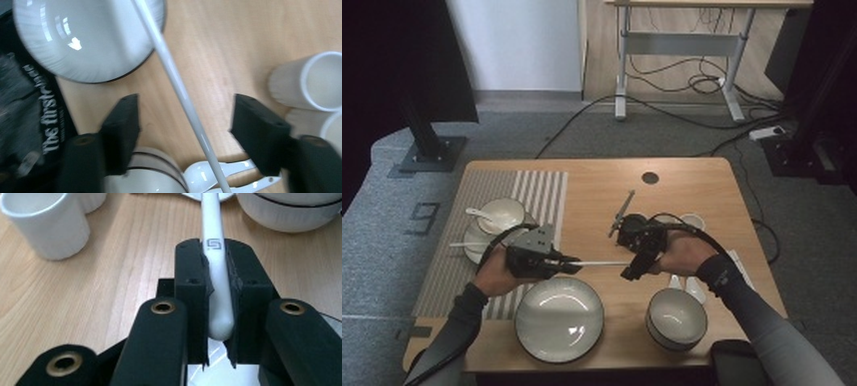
Question: How far away does the white chopstick seen at (x=211, y=208) sit from the point where this was shot?
Answer: Judging by eye, the white chopstick seen at (x=211, y=208) is 5.6 inches from the camera.

Question: camera to point (x=289, y=354) longer than camera to point (x=300, y=296)? (yes/no)
Answer: No.

Question: please estimate depth for point (x=227, y=295)
Answer: Along the camera's viewing axis, point (x=227, y=295) is 3.7 inches out.

Question: What is the direct line distance between point (x=289, y=354) and the white chopstick seen at (x=211, y=208)?
Answer: The white chopstick seen at (x=211, y=208) lies at a distance from point (x=289, y=354) of about 3.8 inches.

Question: What's the depth to point (x=321, y=287)?
Answer: The range from the camera to point (x=321, y=287) is 10.2 inches.

